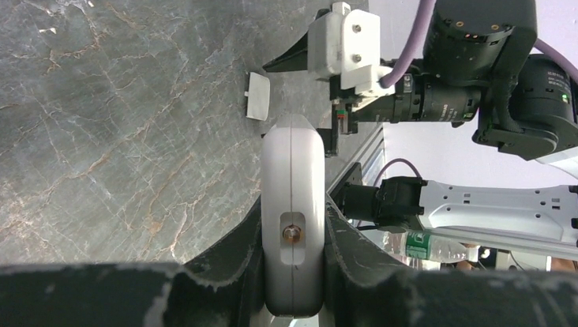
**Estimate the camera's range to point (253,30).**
37 centimeters

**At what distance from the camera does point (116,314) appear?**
3 centimeters

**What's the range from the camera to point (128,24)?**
24 centimeters

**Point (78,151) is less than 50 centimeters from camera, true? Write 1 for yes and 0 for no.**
1

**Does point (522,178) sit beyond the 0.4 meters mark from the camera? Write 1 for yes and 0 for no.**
1

